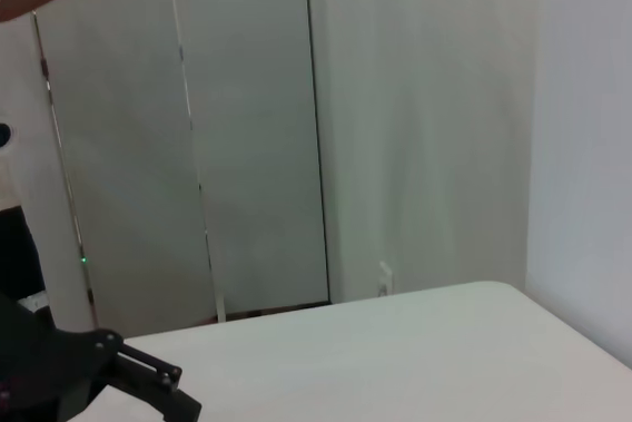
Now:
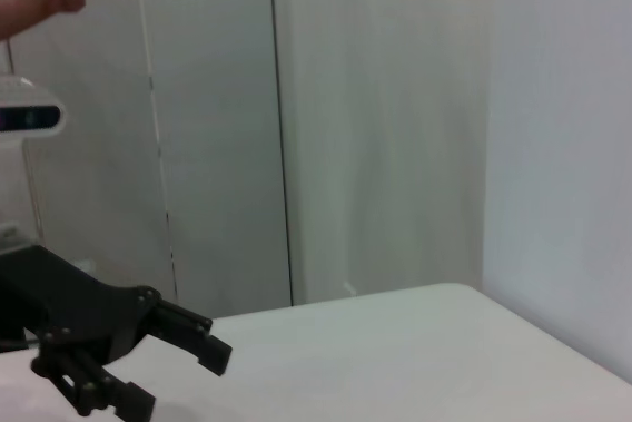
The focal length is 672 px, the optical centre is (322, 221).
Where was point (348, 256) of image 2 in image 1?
[384, 235]
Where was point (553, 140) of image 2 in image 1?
[610, 126]
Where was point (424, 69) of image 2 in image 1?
[464, 38]
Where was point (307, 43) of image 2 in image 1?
[341, 8]
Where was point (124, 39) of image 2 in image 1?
[152, 7]
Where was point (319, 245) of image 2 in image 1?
[355, 222]
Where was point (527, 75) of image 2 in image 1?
[581, 49]
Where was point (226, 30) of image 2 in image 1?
out of view
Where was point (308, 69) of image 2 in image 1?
[342, 36]
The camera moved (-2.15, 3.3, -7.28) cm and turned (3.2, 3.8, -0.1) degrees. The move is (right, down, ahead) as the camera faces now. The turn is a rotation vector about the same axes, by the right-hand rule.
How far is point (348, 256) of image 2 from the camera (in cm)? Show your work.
In image 1: (384, 235)
Lens distortion: small
Corrected for the turn = (384, 235) rotated by (-3.2, -3.8, 0.1) degrees = (339, 273)
Disparity in y = 273 - 256 = 17 px
Pixels from centre = 273 - 221 = 52 px
Depth = (focal length * move down - pixels from centre * move ahead) / disparity = (672 * 3.3 - 52 * (-7.28)) / 17 = (2217.6 - (-378.56)) / 17 = 2596.16 / 17 = 152.7 cm
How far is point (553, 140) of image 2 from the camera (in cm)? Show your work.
In image 1: (610, 126)
Lens distortion: small
Corrected for the turn = (610, 126) rotated by (-3.2, -3.8, 0.1) degrees = (557, 166)
Disparity in y = 166 - 140 = 26 px
Pixels from centre = 166 - 221 = -55 px
Depth = (focal length * move down - pixels from centre * move ahead) / disparity = (672 * 3.3 - (-55) * (-7.28)) / 26 = (2217.6 - 400.4) / 26 = 1817.2 / 26 = 69.9 cm
